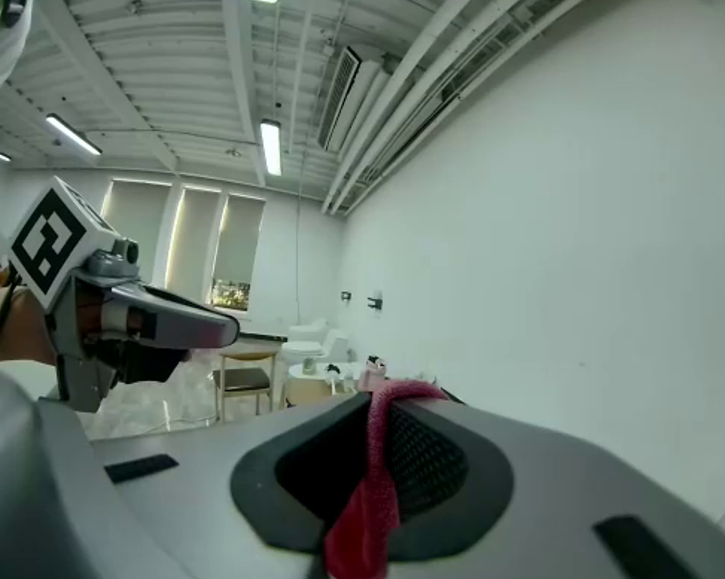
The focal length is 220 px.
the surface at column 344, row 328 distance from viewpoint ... 3.43 m
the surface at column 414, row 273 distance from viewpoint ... 1.72 m
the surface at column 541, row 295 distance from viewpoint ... 0.73 m
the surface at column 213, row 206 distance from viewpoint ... 3.89 m
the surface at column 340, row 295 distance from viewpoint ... 3.97 m
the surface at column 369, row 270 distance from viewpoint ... 2.74 m
